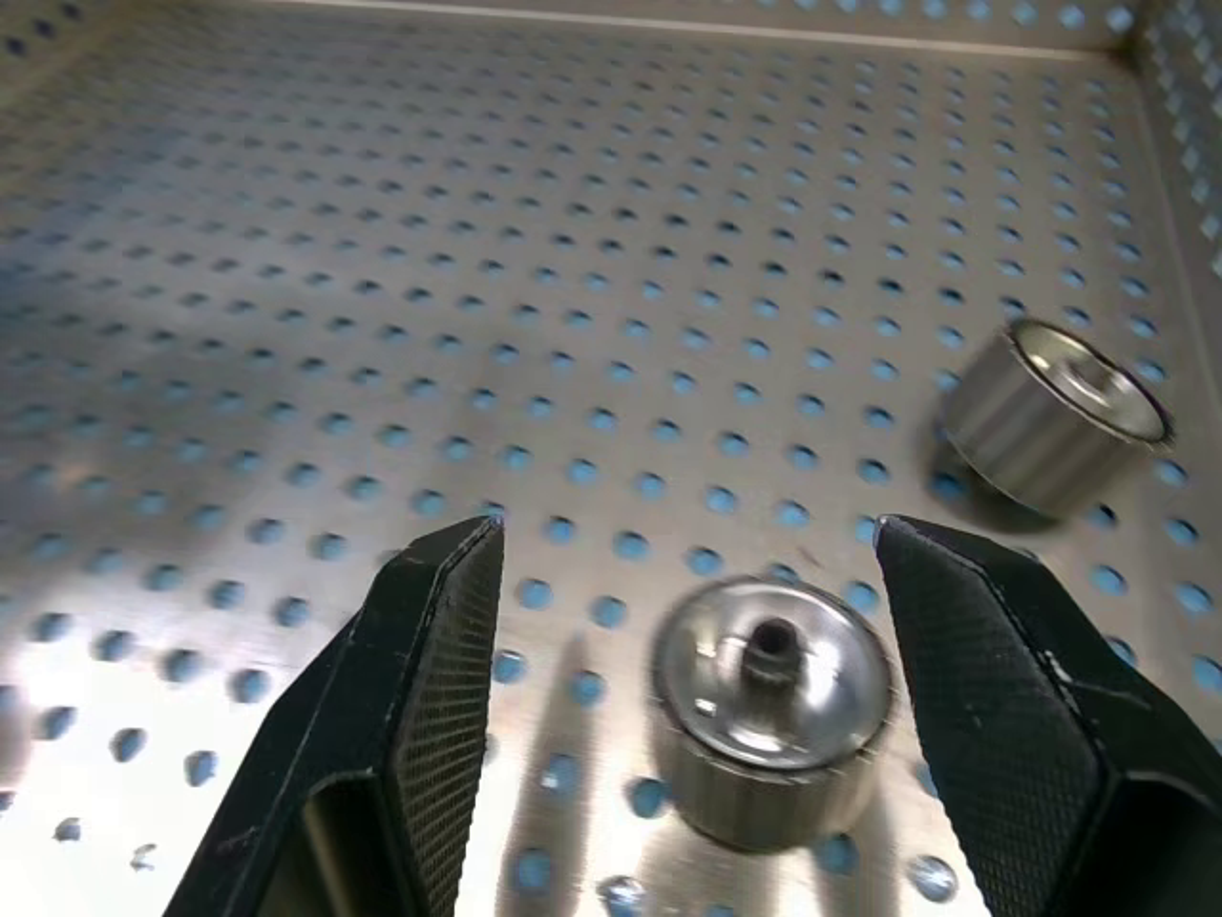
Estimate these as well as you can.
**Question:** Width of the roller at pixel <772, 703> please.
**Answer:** 36 mm.

